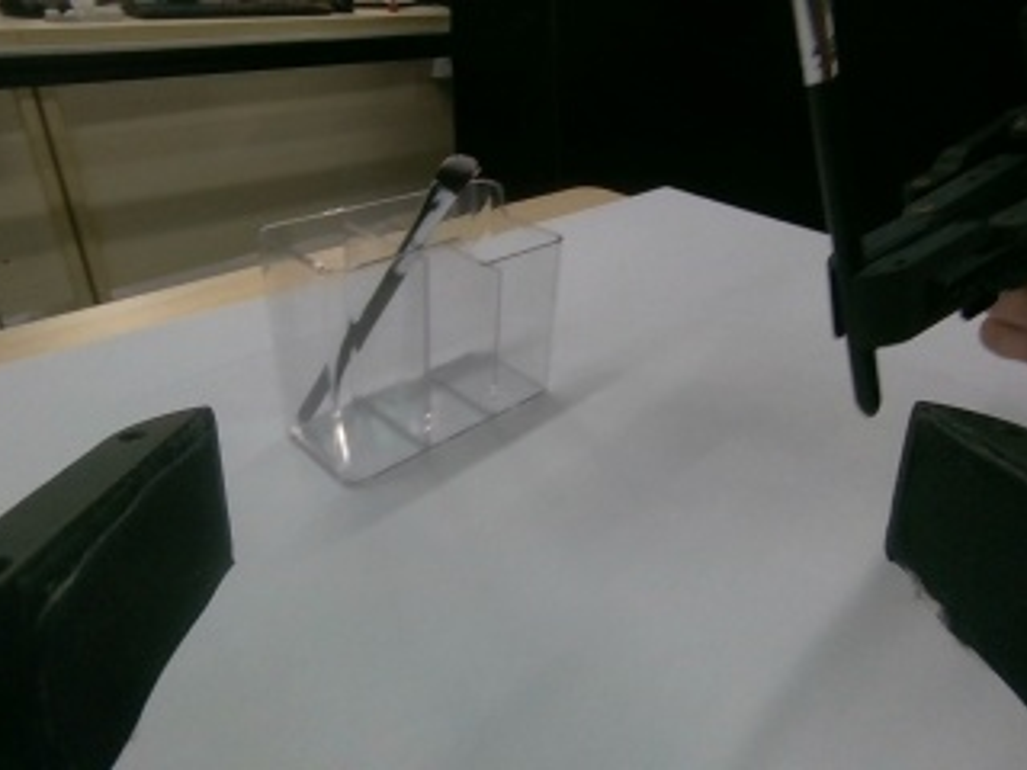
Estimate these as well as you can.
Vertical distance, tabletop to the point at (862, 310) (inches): 4.7
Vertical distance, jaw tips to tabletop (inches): 5.2
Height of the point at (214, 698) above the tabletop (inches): 0.0
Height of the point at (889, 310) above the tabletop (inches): 4.8
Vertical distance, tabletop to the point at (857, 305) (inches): 4.8
